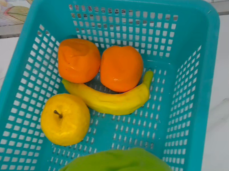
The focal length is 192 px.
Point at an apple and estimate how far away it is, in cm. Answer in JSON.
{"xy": [65, 120], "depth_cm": 27.8}
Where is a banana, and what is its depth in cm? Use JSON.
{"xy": [111, 101], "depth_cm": 30.4}
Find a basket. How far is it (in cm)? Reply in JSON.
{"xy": [210, 68], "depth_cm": 22.0}
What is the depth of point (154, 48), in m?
0.318
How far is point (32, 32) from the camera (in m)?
0.285
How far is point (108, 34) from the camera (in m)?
0.324
